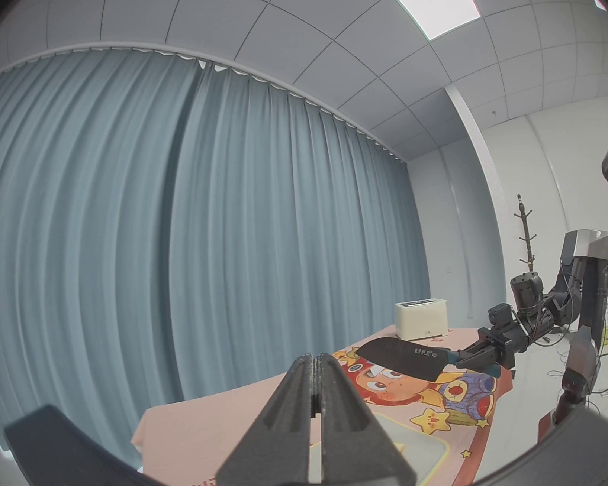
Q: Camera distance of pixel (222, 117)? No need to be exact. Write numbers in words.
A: one hundred seventeen centimetres
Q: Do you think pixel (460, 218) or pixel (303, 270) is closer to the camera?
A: pixel (303, 270)
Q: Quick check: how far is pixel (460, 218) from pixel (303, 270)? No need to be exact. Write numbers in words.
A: two hundred fifty-four centimetres
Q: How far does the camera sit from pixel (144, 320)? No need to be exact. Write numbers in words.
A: seventy centimetres
